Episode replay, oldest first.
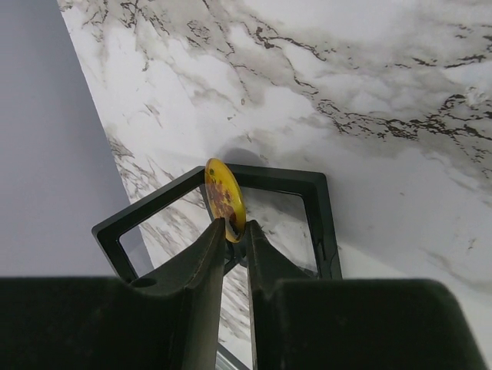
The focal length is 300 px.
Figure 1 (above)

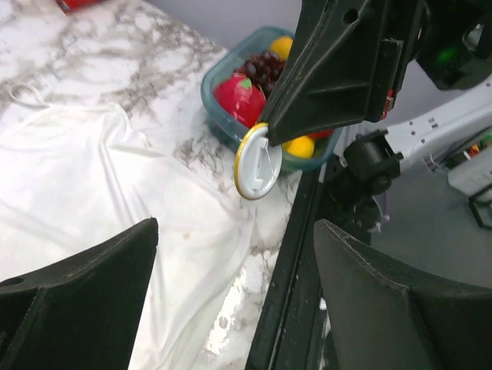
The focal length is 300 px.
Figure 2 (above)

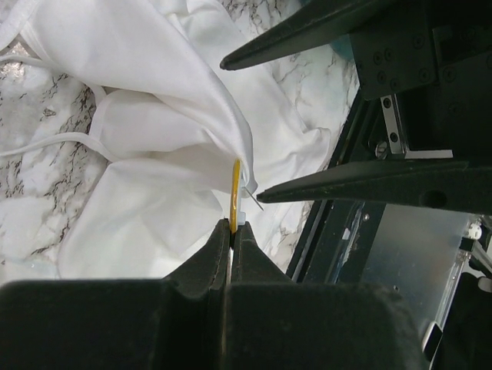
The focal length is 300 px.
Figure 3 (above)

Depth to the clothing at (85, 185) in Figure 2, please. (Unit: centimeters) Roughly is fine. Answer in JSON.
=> {"estimate_cm": 40}
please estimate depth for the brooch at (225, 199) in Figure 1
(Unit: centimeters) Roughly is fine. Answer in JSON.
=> {"estimate_cm": 15}
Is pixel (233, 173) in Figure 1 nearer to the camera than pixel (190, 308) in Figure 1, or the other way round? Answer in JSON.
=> {"estimate": "pixel (190, 308) in Figure 1"}
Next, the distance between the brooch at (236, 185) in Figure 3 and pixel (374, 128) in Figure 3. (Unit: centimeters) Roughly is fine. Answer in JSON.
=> {"estimate_cm": 33}
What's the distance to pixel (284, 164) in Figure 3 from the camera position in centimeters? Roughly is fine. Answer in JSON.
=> {"estimate_cm": 32}
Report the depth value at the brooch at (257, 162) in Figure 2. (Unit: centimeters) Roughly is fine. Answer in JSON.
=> {"estimate_cm": 17}
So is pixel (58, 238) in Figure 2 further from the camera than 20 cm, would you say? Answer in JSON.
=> {"estimate": true}
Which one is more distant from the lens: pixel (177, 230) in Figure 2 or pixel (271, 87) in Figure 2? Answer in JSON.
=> {"estimate": "pixel (271, 87) in Figure 2"}
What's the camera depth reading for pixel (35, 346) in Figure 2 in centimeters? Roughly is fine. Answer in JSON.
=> {"estimate_cm": 7}
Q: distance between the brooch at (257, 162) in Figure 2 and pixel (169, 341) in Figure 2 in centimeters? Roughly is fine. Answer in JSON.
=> {"estimate_cm": 28}
